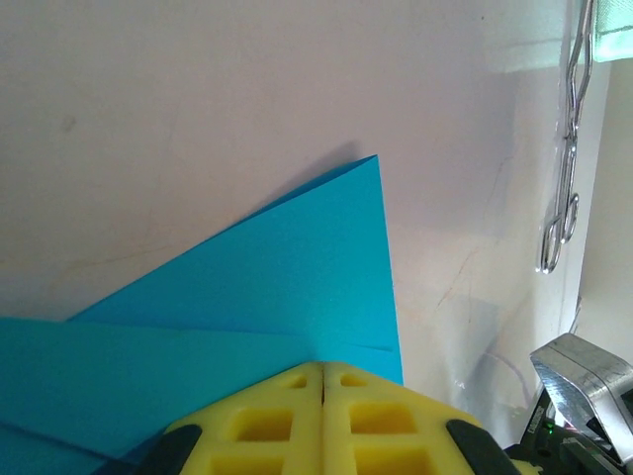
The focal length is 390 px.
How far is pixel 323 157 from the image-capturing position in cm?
9.0

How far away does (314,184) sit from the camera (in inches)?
3.48

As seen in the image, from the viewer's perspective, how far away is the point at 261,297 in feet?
0.261

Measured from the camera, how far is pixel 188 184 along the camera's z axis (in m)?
0.065

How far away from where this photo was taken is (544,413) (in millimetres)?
400

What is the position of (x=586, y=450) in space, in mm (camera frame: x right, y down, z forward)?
(141, 112, 202)

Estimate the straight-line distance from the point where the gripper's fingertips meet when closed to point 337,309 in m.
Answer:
0.018

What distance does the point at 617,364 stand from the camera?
160 mm

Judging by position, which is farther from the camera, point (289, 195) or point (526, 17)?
point (526, 17)

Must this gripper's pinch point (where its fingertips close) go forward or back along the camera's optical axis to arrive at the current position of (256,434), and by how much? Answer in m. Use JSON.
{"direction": "back", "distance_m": 0.022}

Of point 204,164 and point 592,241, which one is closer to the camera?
point 204,164

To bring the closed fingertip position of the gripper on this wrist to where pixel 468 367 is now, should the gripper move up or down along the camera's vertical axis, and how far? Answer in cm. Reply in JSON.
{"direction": "down", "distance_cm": 3.3}

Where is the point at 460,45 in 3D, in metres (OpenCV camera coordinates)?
(0.051, -0.068, 0.137)

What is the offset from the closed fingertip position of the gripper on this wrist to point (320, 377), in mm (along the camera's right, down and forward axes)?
(-1, -6, -13)

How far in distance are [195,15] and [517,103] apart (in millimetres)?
189

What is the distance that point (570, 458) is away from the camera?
20.0 centimetres

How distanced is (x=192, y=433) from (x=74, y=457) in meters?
0.017

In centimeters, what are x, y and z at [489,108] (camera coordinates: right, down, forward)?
(7.5, -5.6, 16.8)

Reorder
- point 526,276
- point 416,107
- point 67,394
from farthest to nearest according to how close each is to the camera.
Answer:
point 526,276 > point 416,107 > point 67,394

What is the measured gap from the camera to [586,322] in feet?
2.036

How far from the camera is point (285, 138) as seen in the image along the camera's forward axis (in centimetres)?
8.0

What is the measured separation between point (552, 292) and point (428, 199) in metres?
0.315

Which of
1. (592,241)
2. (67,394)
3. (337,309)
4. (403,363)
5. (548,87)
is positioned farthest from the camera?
(592,241)

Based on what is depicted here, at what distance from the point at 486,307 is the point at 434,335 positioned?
6.6 centimetres

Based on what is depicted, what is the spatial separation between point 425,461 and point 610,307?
69.2cm

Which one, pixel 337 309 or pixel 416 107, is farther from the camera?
pixel 416 107
